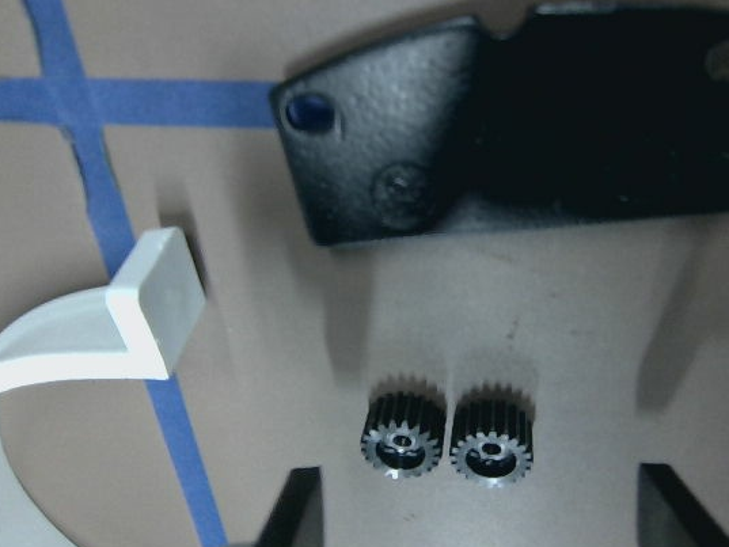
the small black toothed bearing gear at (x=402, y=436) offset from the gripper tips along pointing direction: 1.4 cm.
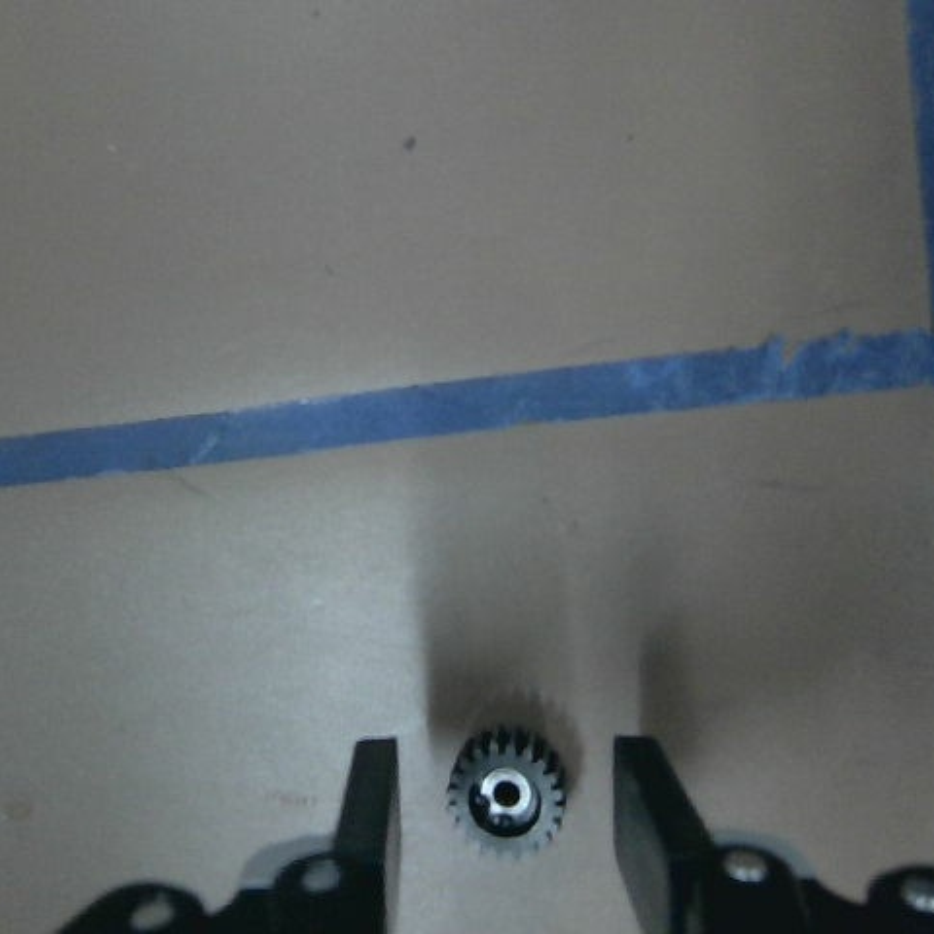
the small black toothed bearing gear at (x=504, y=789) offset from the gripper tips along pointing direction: 0.6 cm.
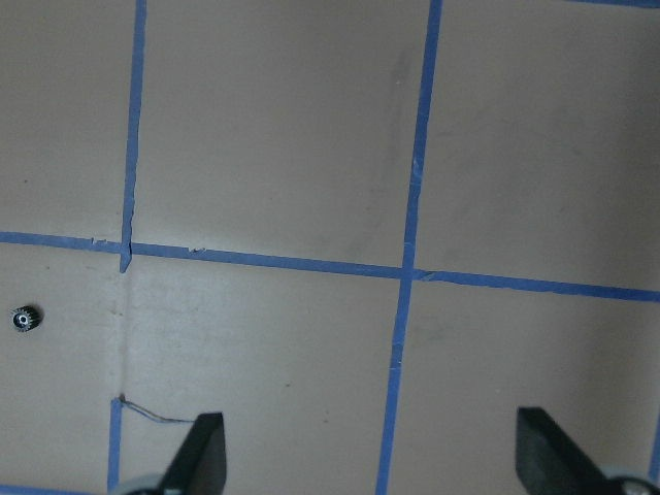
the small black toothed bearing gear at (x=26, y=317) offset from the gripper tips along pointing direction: 25.6 cm.
